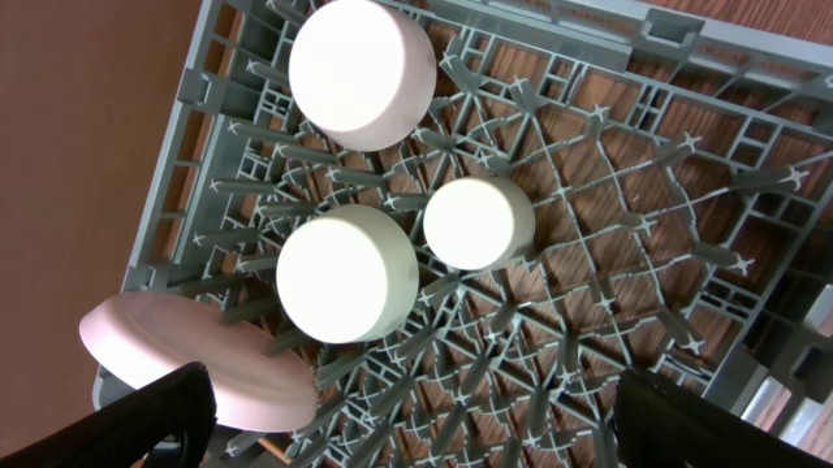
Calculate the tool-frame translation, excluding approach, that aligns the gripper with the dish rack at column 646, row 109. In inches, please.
Move 6.9 in to the right and 0.9 in up.

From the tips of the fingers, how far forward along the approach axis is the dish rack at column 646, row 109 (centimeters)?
About 25.6 cm, forward only.

